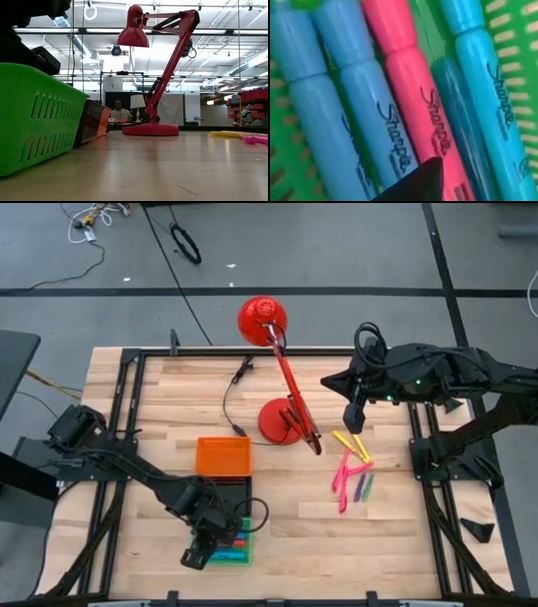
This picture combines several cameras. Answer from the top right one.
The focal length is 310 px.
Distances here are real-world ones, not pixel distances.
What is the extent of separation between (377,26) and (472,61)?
40mm

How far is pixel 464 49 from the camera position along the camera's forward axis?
0.129 meters

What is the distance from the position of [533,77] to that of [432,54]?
0.046m

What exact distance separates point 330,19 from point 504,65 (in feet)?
0.245

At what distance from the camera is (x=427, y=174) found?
0.087 m

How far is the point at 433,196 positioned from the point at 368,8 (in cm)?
7.5

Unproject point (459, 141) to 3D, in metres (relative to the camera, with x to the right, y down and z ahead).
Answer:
(0.025, 0.019, 0.136)

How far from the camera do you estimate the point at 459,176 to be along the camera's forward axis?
12.8 cm

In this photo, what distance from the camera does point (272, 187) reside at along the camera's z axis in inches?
3.75

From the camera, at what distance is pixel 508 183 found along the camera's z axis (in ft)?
0.429

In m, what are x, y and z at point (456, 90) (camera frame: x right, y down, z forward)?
(0.024, -0.004, 0.134)

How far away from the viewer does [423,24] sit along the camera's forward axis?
0.140 meters

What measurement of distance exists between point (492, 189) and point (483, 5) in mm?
85

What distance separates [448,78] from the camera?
13.5 cm

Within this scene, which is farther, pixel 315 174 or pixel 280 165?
pixel 315 174

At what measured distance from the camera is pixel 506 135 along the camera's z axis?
0.423ft

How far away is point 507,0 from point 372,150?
3.23 inches

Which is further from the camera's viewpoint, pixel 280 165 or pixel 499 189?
pixel 499 189

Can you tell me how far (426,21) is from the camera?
0.459 ft

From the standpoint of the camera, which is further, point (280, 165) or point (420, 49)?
point (420, 49)

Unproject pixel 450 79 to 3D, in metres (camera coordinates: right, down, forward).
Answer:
(0.021, -0.009, 0.135)
